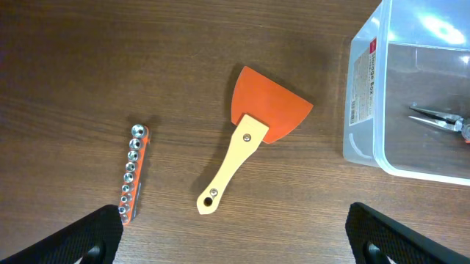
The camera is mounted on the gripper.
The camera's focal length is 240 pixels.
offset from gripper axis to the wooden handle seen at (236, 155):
Right 0.1 in / down 3.0 in
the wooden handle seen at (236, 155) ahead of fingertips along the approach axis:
6.7 in
